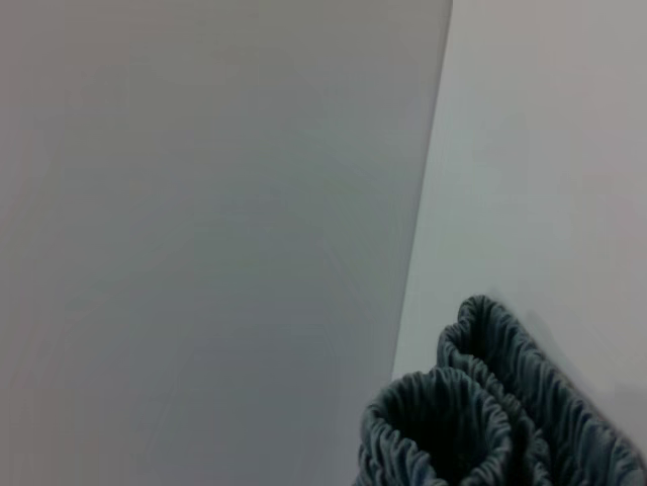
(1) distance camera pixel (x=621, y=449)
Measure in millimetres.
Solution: 188 millimetres.
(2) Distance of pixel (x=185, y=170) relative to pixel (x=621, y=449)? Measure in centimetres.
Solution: 26.1 centimetres.
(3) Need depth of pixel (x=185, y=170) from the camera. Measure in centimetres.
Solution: 35.4 centimetres.
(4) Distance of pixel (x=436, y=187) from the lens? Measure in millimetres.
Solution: 368 millimetres.
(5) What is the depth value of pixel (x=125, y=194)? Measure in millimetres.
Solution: 351 millimetres.
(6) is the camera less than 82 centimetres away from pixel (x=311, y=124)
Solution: Yes.
